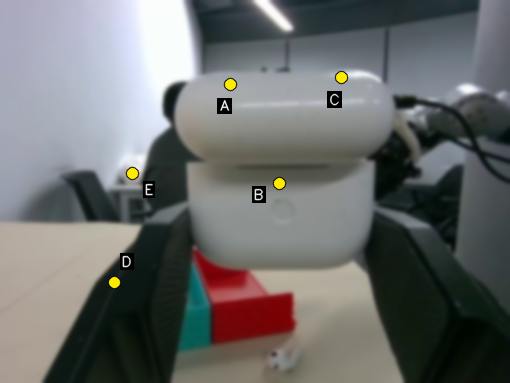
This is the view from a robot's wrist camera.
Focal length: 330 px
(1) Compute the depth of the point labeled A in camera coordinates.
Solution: 73 millimeters
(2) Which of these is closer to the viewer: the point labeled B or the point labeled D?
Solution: the point labeled D
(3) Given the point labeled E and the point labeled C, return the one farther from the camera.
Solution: the point labeled E
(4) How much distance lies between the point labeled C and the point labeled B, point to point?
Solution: 30 millimeters
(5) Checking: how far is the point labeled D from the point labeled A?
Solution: 49 millimeters
